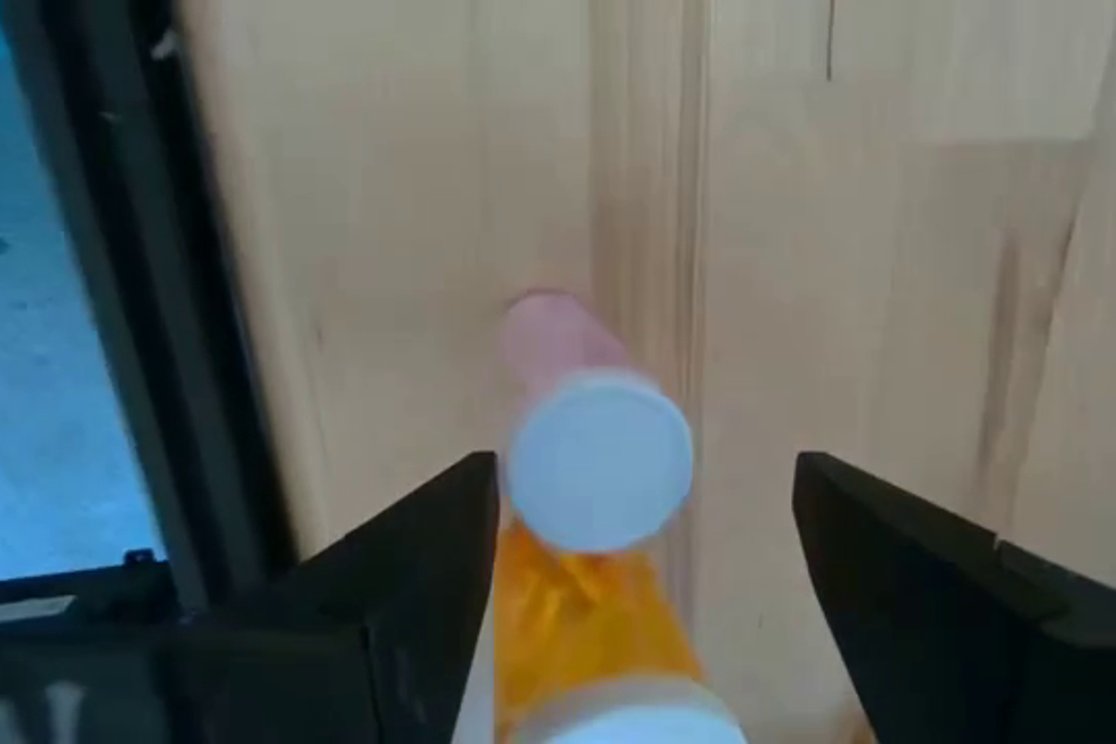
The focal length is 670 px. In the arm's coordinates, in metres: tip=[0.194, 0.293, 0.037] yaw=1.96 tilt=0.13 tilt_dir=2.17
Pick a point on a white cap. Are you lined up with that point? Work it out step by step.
White cap: pixel (600, 463)
Spot straight below the gripper: (657, 482)
Offset right in the image ≈ -0.011 m
Offset up in the image ≈ 0.011 m
Image right, in the arm's axes = (cos(yaw), sin(yaw)) = (cos(1.96), sin(1.96)) = (-0.379, 0.925)
Image up, in the arm's axes = (-sin(yaw), cos(yaw)) = (-0.925, -0.379)
Move = offset right * image right + offset up * image up = -0.011 * (-0.379, 0.925) + 0.011 * (-0.925, -0.379) = (-0.006, -0.014) m
New position = tip + move = (0.194, 0.293) + (-0.006, -0.014) = (0.188, 0.279) m
Length of the move = sqrt((-0.006)^2 + (-0.014)^2) = 0.015 m
Lined up (within 0.02 m)? 0.015 < 0.02, so yes
